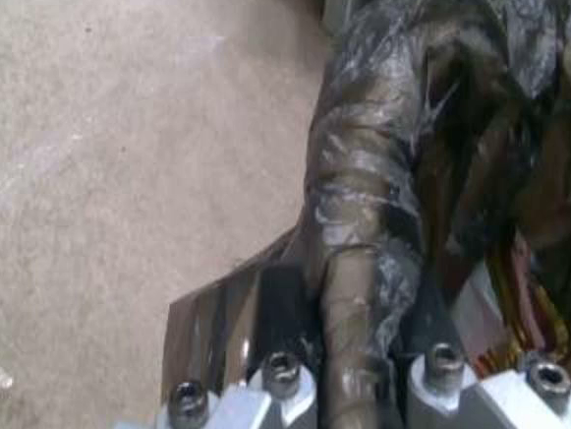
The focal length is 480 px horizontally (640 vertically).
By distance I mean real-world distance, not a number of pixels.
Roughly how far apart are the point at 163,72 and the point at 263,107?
0.514 ft

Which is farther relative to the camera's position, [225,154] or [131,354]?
[225,154]

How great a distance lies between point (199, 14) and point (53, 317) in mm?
471

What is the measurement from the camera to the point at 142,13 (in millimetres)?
799

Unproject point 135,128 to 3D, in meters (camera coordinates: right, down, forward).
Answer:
(-0.208, -0.089, 0.673)

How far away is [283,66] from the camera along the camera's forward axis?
2.628 ft

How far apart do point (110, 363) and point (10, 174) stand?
238 millimetres

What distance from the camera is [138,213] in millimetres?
604

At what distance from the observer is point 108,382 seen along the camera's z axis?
1.620 feet

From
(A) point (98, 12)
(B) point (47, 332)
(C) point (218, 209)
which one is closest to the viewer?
(B) point (47, 332)

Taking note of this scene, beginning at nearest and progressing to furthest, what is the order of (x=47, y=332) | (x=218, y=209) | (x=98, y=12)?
(x=47, y=332) → (x=218, y=209) → (x=98, y=12)

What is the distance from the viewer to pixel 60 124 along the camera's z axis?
650 millimetres

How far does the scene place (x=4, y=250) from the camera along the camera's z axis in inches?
21.38

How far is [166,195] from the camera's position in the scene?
0.625 m

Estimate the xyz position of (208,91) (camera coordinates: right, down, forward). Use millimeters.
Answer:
(-116, -139, 738)

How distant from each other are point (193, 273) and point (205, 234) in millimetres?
46

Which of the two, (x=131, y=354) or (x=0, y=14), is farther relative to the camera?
(x=0, y=14)

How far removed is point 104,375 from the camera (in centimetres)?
49.7

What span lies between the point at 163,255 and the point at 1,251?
0.177 m

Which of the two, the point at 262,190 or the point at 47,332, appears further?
the point at 262,190

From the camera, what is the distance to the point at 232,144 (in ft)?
2.275

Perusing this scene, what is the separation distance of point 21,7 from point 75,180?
27.9 centimetres

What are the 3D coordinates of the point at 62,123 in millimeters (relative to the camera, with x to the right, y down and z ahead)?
(-298, -91, 651)
